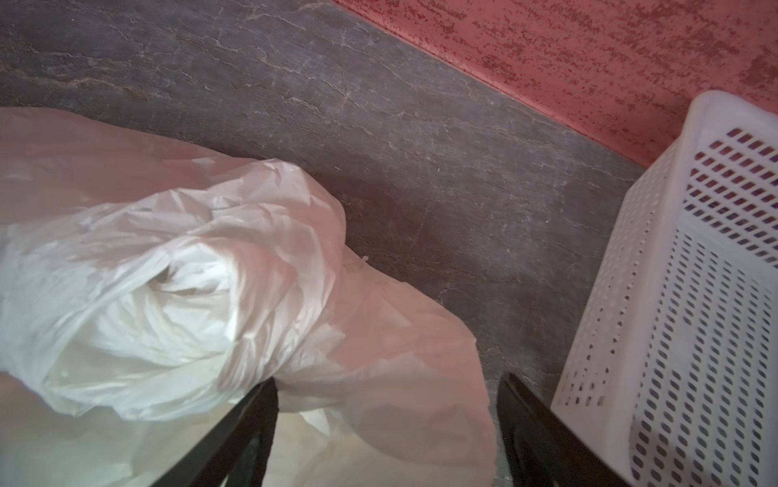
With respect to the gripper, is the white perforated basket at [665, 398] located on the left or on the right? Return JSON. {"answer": "right"}
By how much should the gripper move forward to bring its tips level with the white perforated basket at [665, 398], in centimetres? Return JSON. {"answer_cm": 10.1}
